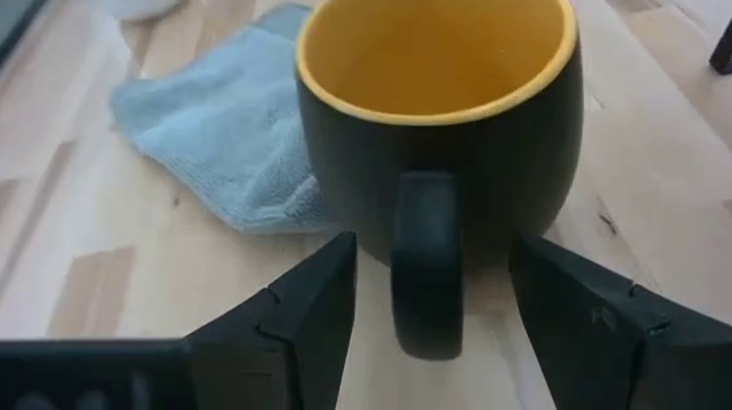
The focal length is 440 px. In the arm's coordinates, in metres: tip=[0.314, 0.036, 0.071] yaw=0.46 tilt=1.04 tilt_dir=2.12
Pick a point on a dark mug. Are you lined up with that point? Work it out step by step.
Dark mug: at (444, 131)
Where the gripper would land if lowered straight down: (434, 247)
Error right in the image ~ 0.005 m
Error up in the image ~ 0.023 m
Image right, in the arm's axes = (cos(yaw), sin(yaw)) = (cos(0.46), sin(0.46)) = (0.896, 0.444)
Image up, in the arm's axes = (-sin(yaw), cos(yaw)) = (-0.444, 0.896)
Move = error right * image right + error up * image up = 0.005 * (0.896, 0.444) + 0.023 * (-0.444, 0.896) = (-0.006, 0.023) m
Target = tip + move = (0.314, 0.036) + (-0.006, 0.023) = (0.308, 0.059) m
Distance to move = sqrt((-0.006)**2 + 0.023**2) = 0.024 m
Lined up (within 0.02 m)? 0.024 >= 0.02, so no
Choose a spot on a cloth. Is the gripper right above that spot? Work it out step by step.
Cloth: at (224, 131)
Where the gripper would land if lowered straight down: (434, 247)
Error right in the image ~ -0.118 m
Error up in the image ~ 0.119 m
Image right, in the arm's axes = (cos(yaw), sin(yaw)) = (cos(0.46), sin(0.46)) = (0.896, 0.444)
Image up, in the arm's axes = (-sin(yaw), cos(yaw)) = (-0.444, 0.896)
Move = error right * image right + error up * image up = -0.118 * (0.896, 0.444) + 0.119 * (-0.444, 0.896) = (-0.159, 0.054) m
Target = tip + move = (0.314, 0.036) + (-0.159, 0.054) = (0.155, 0.090) m
Distance to move = sqrt((-0.159)**2 + 0.054**2) = 0.168 m
Lined up (within 0.02 m)? 0.168 >= 0.02, so no
